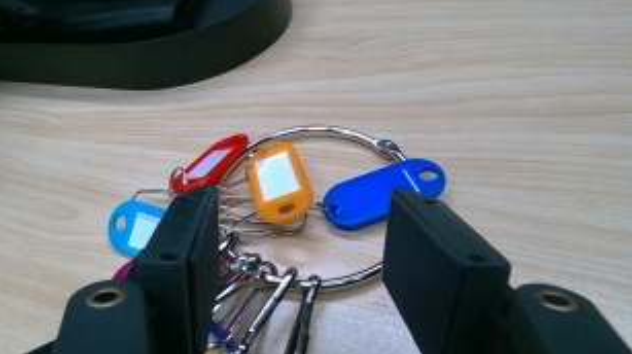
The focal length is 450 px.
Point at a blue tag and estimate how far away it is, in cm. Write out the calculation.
Position in the image: (134, 217)
Opposite edges: (119, 250), (143, 202)
Apparent size = √((143 - 119)² + (250 - 202)²) = 54 px
True size ≈ 2.1 cm
Distance from the camera = focal length × true size / apparent size = 450 × 2.1 / 54 = 17.5 cm
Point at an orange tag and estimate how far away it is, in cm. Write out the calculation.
Position in the image: (274, 169)
Opposite edges: (252, 192), (305, 175)
Apparent size = √((305 - 252)² + (192 - 175)²) = 56 px
True size ≈ 2.1 cm
Distance from the camera = focal length × true size / apparent size = 450 × 2.1 / 56 = 16.9 cm
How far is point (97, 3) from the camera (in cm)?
31.2
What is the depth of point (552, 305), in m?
0.067
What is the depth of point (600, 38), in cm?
22.8
